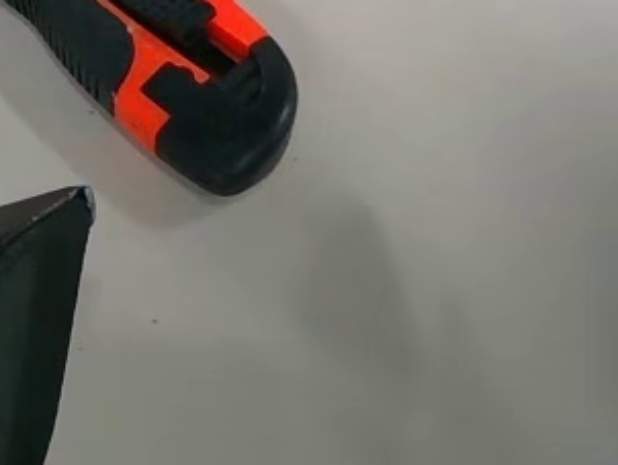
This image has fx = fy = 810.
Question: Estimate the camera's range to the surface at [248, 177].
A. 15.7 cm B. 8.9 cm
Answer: A

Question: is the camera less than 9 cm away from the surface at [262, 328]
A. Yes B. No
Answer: B

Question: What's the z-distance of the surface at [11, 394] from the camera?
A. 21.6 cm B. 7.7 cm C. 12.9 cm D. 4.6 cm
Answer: B

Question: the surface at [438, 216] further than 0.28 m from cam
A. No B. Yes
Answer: A

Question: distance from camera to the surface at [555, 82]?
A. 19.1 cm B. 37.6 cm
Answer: A

